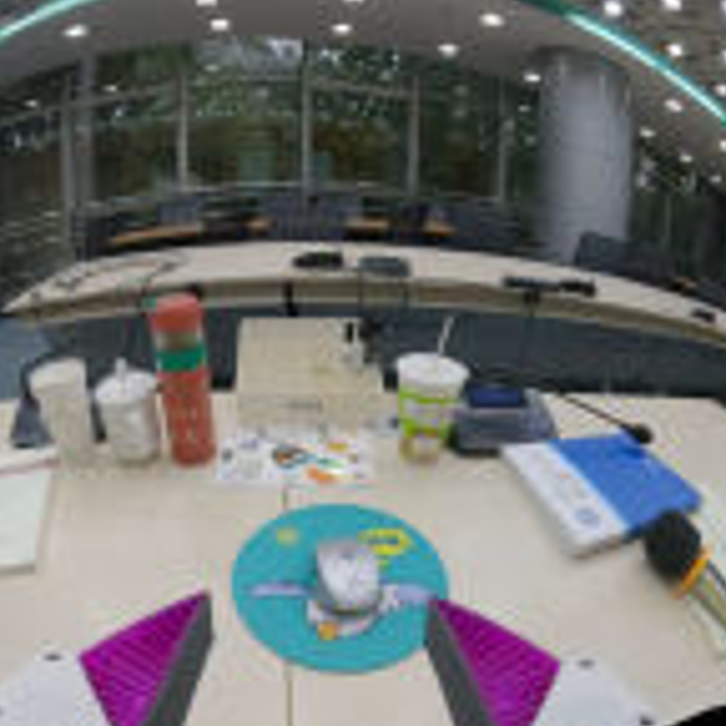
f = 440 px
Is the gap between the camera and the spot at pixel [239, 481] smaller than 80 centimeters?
yes
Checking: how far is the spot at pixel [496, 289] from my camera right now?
about 180.2 centimeters
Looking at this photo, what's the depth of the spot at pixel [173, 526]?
about 44.4 centimeters
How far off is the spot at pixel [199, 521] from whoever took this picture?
about 45.8 centimeters
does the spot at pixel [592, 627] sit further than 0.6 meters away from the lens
no
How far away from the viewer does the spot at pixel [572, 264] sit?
about 346.9 centimeters
